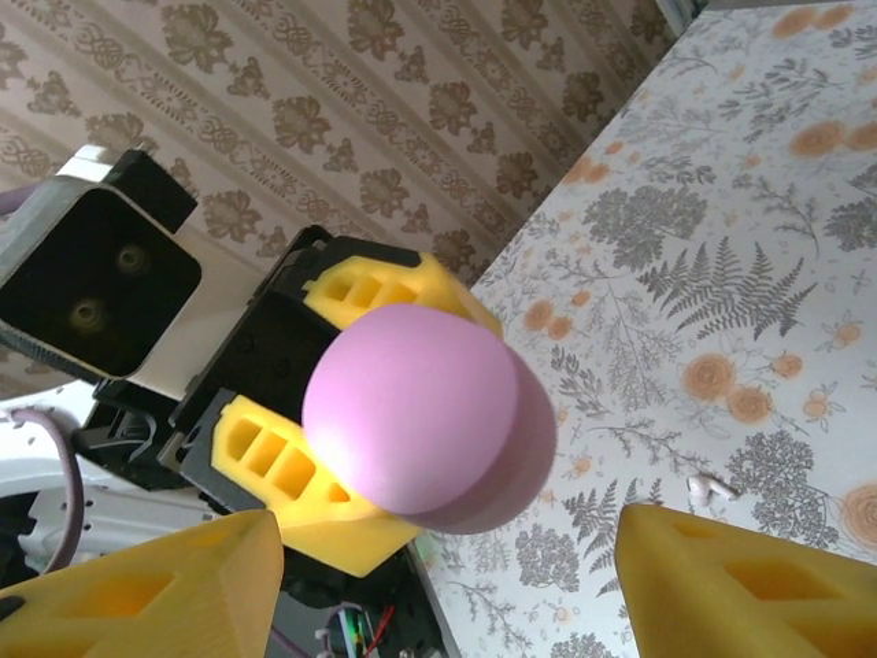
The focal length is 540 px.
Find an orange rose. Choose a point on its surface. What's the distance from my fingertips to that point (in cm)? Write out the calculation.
Where the fingertips would meet: pixel (449, 532), depth ≈ 9.3 cm
Orange rose: pixel (707, 377), depth ≈ 43.5 cm
Ahead = object depth - fingertip depth = 43.5 - 9.3 = 34.2 cm
Right of the fingertips ≈ 21.5 cm
Down from the fingertips ≈ 0.4 cm
Total distance = sqrt(ahead^2 + right^2 + down^2) = sqrt(34.2^2 + 21.5^2 + 0.4^2) = 40.4 cm
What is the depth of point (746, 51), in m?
0.587
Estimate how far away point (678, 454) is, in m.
0.419
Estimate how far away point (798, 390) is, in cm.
38.1
